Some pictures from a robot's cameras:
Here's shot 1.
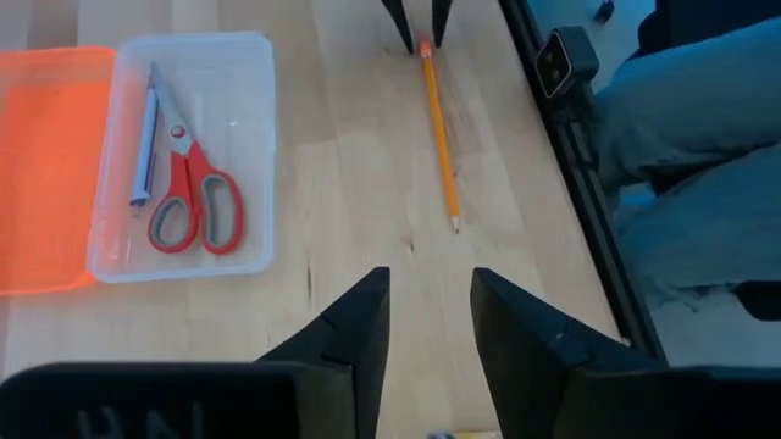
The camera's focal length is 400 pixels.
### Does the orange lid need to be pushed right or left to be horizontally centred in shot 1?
Right

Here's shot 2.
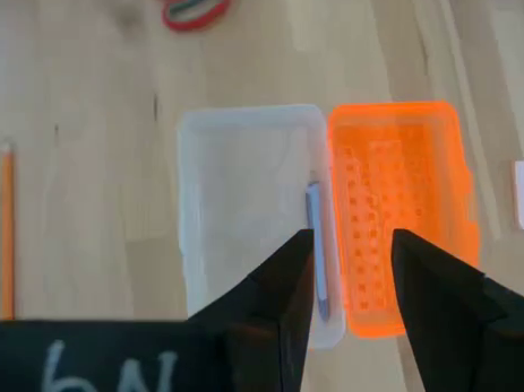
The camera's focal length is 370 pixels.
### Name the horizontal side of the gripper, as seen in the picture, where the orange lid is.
Right

